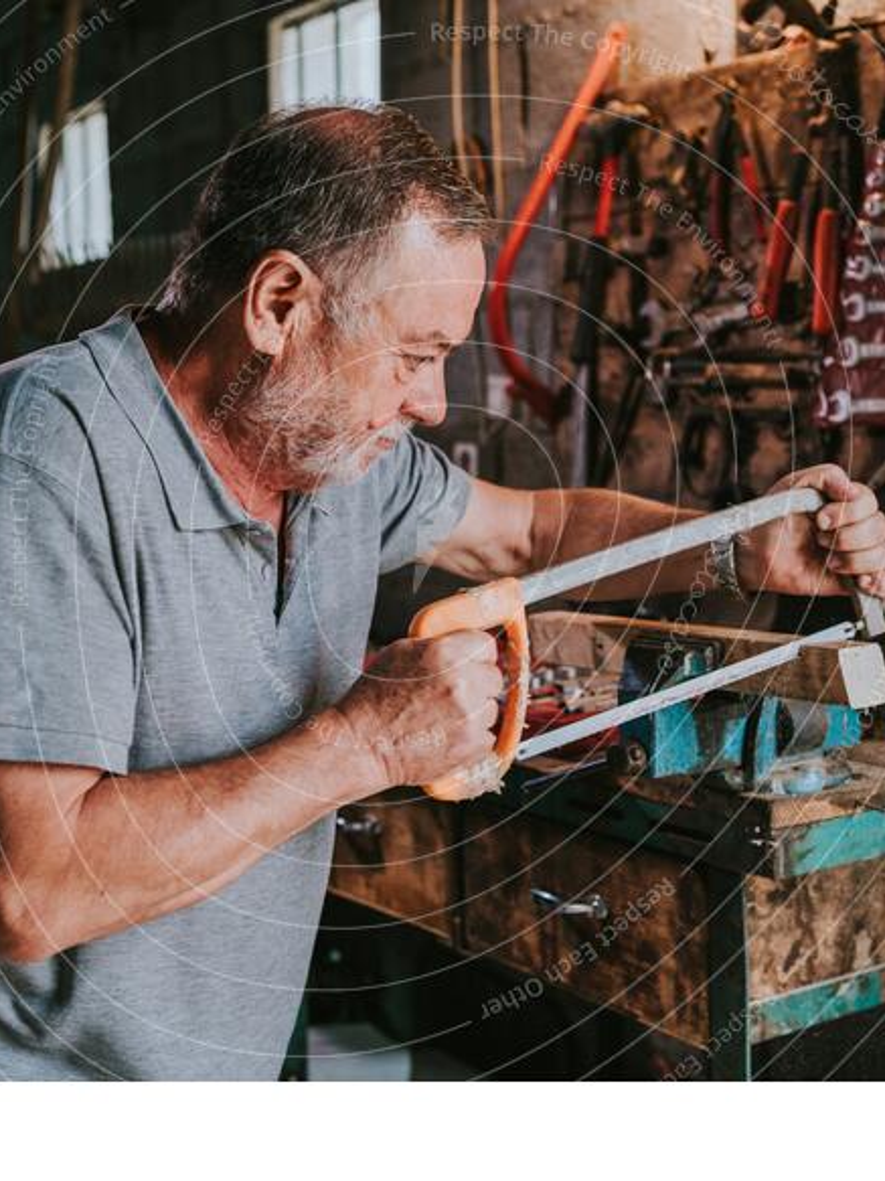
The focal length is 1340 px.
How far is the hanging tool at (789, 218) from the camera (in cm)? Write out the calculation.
Opposite edges: (816, 136), (761, 322)
Actual size across the view ≈ 29.1 cm
Size in pixels = √((816 - 761)² + (322 - 136)²) = 194 px
Depth = focal length · actual size / size in pixels = 1340 · 29.1 / 194 = 201.0 cm
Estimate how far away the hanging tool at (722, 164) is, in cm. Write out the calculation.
Opposite edges: (726, 92), (718, 249)
Actual size across the view ≈ 24.9 cm
Size in pixels = √((726 - 718)² + (249 - 92)²) = 157 px
Depth = focal length · actual size / size in pixels = 1340 · 24.9 / 157 = 212.5 cm
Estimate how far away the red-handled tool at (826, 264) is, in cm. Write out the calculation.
Opposite edges: (827, 208), (823, 336)
Actual size across the view ≈ 18.8 cm
Size in pixels = √((827 - 823)² + (336 - 208)²) = 128 px
Depth = focal length · actual size / size in pixels = 1340 · 18.8 / 128 = 196.8 cm
